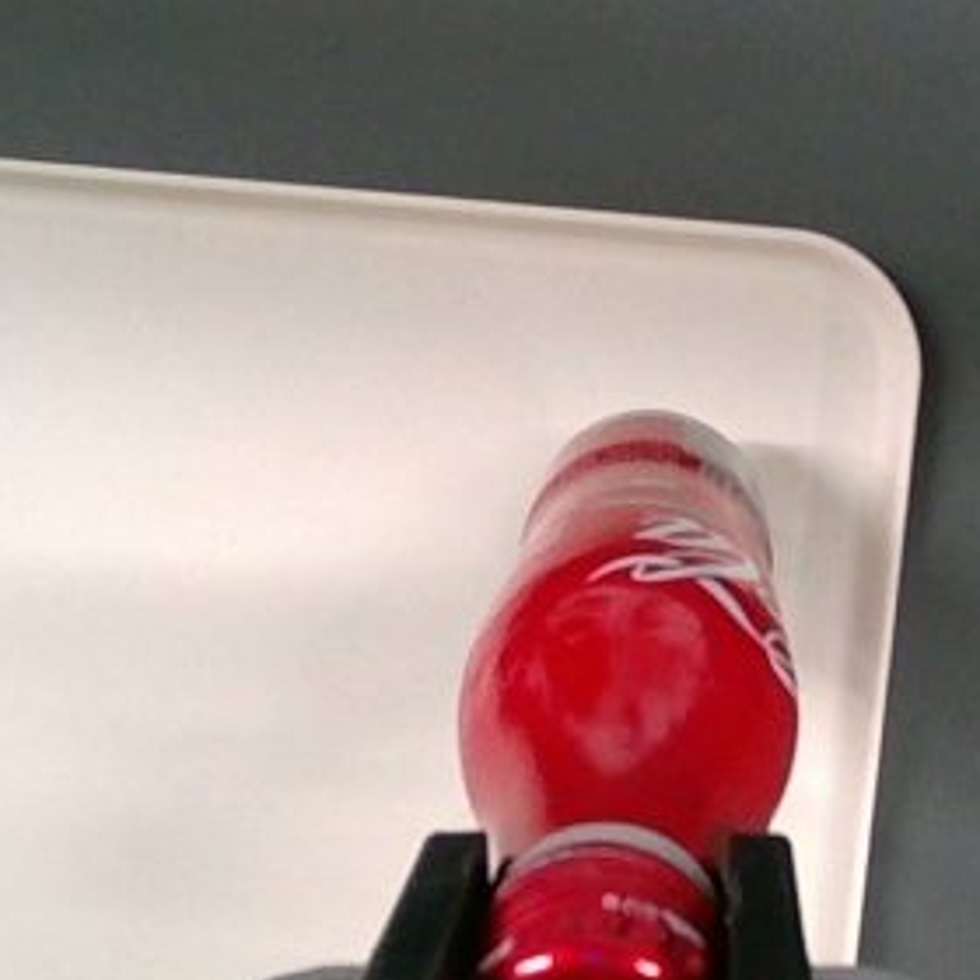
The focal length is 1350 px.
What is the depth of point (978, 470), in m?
0.342
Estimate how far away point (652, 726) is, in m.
0.158
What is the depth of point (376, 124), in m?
0.353
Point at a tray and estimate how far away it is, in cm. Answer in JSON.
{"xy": [33, 530], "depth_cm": 35.9}
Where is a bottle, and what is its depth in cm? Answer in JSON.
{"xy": [631, 687], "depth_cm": 16.1}
